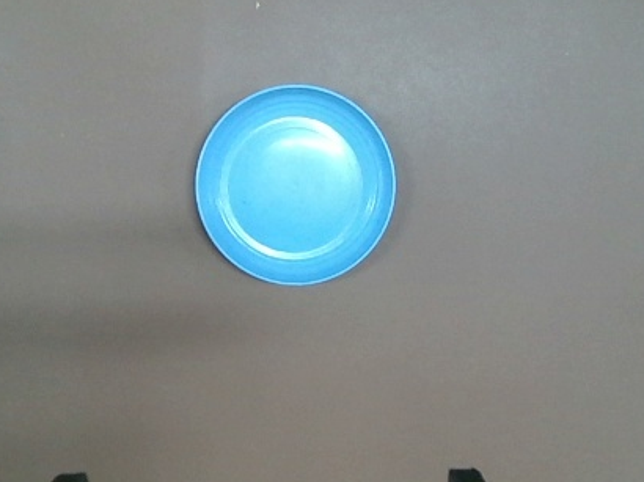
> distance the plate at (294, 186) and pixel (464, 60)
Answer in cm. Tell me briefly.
~21.0 cm
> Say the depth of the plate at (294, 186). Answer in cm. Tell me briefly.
I'd say 61.4 cm.
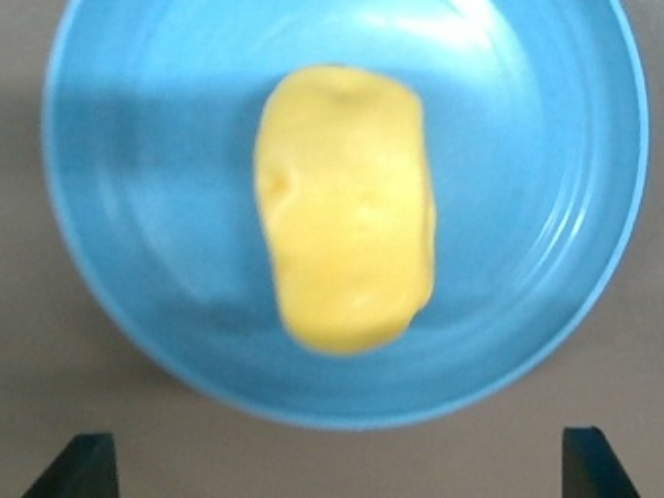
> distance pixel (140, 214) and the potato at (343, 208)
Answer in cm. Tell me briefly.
~8.7 cm
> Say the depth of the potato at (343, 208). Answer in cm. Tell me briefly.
I'd say 22.1 cm.
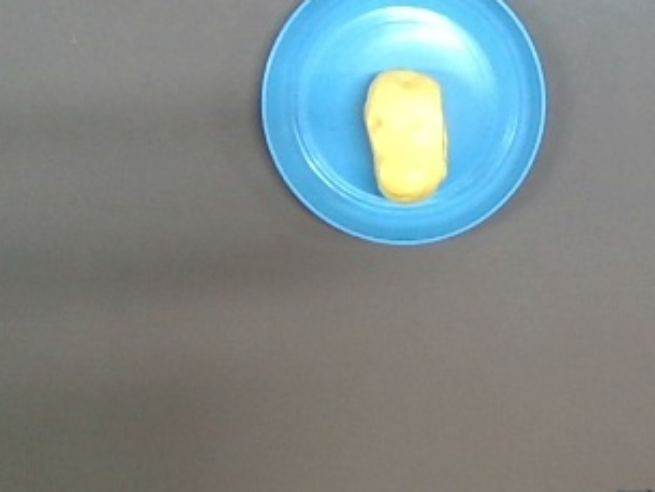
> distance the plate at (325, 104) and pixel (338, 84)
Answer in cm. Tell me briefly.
~1.7 cm
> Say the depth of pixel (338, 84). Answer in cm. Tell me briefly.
I'd say 58.7 cm.
